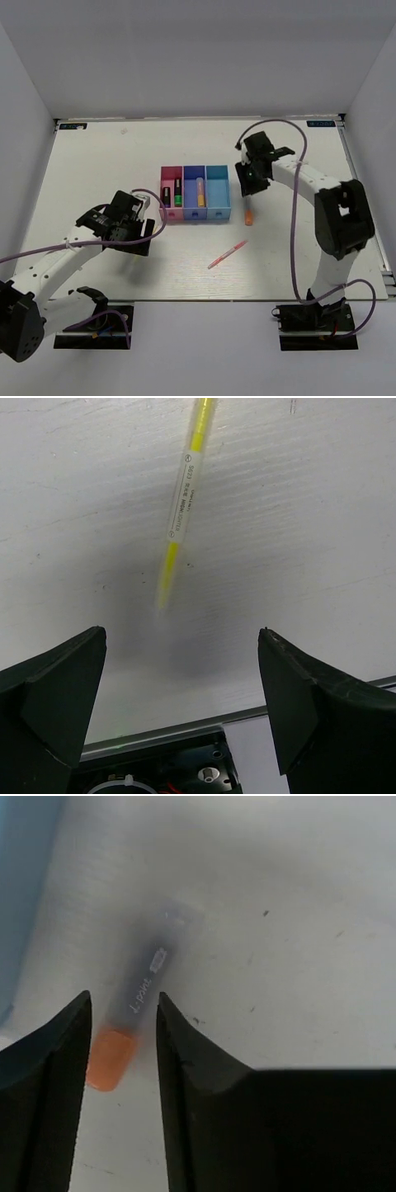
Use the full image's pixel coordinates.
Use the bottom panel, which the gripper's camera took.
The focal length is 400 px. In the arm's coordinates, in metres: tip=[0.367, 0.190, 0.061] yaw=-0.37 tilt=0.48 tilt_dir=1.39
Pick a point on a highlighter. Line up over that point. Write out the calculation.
Highlighter: pixel (137, 985)
Where the gripper would land: (138, 944)
Error right in the picture ≈ -0.001 m
Error up in the picture ≈ -0.023 m
Picture right, in the arm's axes = (cos(yaw), sin(yaw)) = (cos(-0.37), sin(-0.37)) = (0.932, -0.362)
Picture up, in the arm's axes = (-sin(yaw), cos(yaw)) = (0.362, 0.932)
Move = error right · picture right + error up · picture up = -0.001 · (0.932, -0.362) + (-0.023) · (0.362, 0.932) = (-0.009, -0.021) m
Goal = tip + move = (0.367, 0.190) + (-0.009, -0.021) = (0.358, 0.169) m
Distance to move = √((-0.009)² + (-0.021)²) = 0.023 m
Already lined up (within 0.02 m)? 0.023 ≥ 0.02, so no
